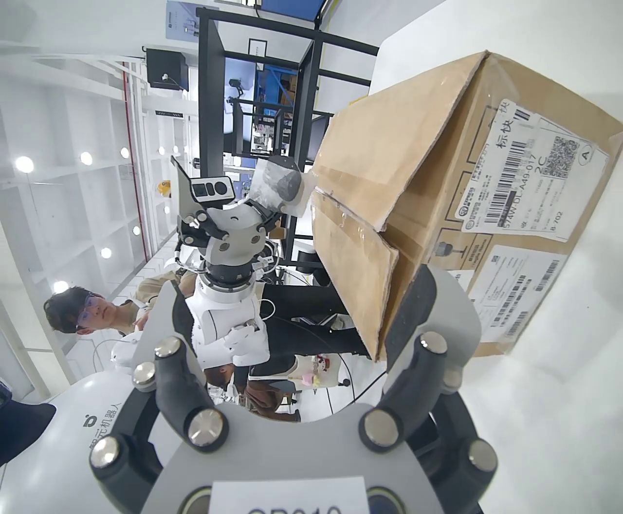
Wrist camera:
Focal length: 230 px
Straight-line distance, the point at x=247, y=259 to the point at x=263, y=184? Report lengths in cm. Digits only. 8.8
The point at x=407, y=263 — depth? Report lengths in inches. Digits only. 7.3
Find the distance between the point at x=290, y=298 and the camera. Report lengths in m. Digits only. 0.998
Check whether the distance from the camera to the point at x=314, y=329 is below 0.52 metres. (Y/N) N
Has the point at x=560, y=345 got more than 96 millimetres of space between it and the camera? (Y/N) Y
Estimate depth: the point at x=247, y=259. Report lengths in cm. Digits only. 27.8
